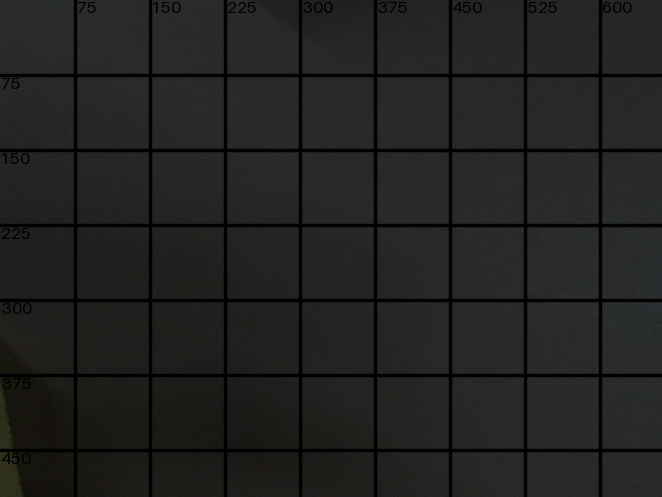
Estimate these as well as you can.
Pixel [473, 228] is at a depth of 9.6 inches.
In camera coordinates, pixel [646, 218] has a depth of 9.5 inches.
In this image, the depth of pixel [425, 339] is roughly 9.7 inches.
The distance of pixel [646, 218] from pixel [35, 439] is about 8.3 inches.
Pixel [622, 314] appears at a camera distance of 9.5 inches.
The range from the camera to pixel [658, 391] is 9.4 inches.
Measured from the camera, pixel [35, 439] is 10.1 inches away.
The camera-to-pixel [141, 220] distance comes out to 10.0 inches.
